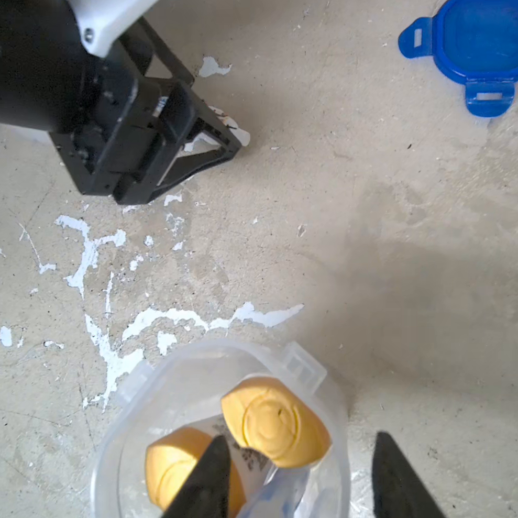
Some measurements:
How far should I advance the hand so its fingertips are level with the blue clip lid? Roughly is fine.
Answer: 25 cm
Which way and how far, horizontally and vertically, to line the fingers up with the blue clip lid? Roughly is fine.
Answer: 14 cm right; 10 cm up
